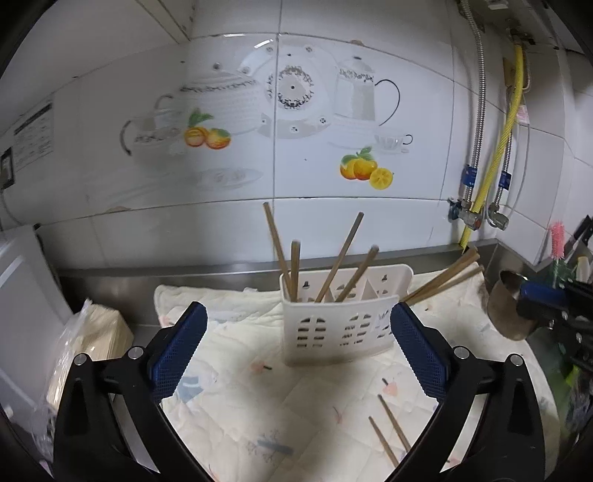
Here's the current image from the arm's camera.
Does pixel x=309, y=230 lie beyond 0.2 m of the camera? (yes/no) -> yes
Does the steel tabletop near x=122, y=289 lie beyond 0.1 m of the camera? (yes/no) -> yes
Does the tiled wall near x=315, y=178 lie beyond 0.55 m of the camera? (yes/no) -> no
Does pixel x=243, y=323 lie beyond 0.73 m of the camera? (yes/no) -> no
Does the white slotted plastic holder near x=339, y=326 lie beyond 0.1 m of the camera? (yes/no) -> yes
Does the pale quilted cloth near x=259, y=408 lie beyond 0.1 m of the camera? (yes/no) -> yes
